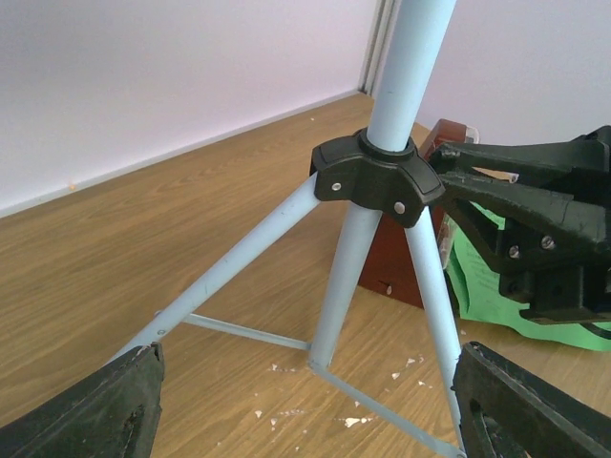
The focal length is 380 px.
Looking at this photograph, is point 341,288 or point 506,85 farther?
point 506,85

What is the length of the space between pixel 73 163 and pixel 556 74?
0.733 metres

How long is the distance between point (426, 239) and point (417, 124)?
625mm

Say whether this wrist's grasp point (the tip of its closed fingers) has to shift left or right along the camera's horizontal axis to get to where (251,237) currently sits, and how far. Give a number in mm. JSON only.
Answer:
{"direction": "left", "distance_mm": 27}

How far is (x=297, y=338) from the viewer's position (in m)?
0.386

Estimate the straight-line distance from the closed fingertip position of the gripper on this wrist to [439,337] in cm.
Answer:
11.6

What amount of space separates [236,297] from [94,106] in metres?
0.312

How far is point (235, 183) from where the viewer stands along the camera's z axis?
54.6 centimetres

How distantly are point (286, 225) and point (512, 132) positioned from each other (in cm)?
64.9

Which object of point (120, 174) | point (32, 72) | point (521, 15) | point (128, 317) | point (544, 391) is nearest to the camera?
point (544, 391)

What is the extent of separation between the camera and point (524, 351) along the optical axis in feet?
1.331

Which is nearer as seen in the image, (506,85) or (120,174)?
(120,174)

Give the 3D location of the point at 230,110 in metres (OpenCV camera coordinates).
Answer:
(-0.124, -0.207, 0.631)

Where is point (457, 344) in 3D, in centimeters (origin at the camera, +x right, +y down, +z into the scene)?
(7.8, 5.7, 18.9)

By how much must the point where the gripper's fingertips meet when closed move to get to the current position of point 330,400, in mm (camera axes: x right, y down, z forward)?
(24, 121, 252)

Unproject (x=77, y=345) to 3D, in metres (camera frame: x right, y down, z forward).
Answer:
(-0.216, 0.108, 0.354)

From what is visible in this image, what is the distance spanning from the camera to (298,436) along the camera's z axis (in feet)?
1.056

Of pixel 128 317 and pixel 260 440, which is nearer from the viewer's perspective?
pixel 260 440

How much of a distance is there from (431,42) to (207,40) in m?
0.482

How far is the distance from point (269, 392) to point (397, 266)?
0.183 meters

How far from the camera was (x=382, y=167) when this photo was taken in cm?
16.2

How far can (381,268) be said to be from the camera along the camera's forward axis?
16.34 inches

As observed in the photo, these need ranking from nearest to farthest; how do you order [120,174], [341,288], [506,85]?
[341,288] < [120,174] < [506,85]

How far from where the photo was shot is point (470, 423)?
8.6 centimetres

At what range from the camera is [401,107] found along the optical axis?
0.151m

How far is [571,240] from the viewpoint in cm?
16.6

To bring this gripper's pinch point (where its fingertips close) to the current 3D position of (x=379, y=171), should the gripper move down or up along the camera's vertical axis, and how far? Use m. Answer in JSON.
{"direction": "up", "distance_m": 0.061}
